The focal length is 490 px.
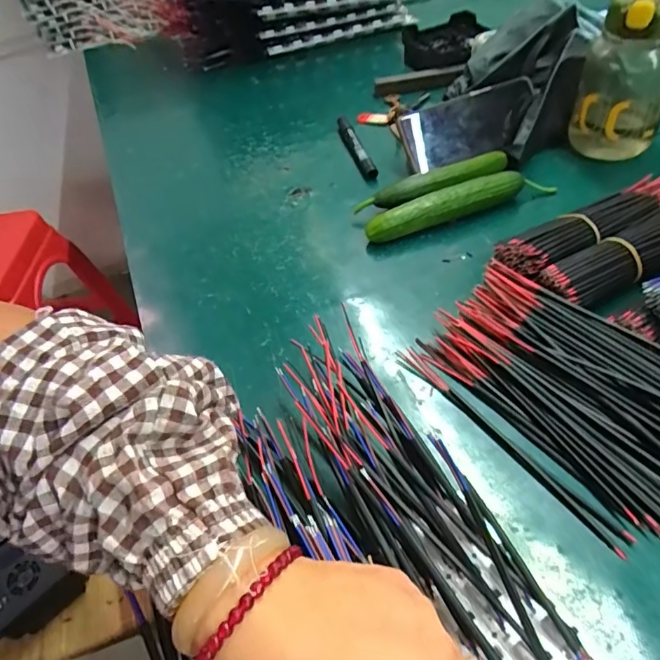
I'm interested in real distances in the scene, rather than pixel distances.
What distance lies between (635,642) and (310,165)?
21.03 inches

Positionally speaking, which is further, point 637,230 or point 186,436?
point 637,230

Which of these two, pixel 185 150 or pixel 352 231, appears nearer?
pixel 352 231

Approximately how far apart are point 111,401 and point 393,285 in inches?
11.32

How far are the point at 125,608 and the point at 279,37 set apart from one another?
0.858 meters

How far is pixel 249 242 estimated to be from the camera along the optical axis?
519 mm

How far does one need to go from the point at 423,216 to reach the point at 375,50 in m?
0.556

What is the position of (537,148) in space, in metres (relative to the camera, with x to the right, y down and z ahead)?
(0.239, -0.210, 0.568)

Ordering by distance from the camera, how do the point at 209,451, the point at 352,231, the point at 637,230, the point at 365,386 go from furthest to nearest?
1. the point at 352,231
2. the point at 637,230
3. the point at 365,386
4. the point at 209,451

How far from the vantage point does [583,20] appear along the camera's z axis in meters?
0.578

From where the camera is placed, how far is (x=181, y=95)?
0.830m

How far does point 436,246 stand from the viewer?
48.6cm

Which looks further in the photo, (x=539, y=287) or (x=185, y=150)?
(x=185, y=150)

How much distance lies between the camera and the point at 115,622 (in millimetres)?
483

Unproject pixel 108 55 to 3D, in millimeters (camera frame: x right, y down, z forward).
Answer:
(-425, -527, 944)

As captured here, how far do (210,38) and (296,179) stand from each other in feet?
1.365

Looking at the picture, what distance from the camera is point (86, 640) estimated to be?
476 millimetres

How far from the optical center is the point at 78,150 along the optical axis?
120.3cm

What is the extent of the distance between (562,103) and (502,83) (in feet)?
0.237

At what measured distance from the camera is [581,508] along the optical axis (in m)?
0.305

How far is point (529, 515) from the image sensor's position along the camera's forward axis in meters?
0.304

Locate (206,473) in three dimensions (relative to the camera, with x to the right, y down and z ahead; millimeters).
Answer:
(-57, 67, 228)

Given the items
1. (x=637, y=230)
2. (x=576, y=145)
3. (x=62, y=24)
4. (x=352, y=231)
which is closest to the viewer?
(x=637, y=230)
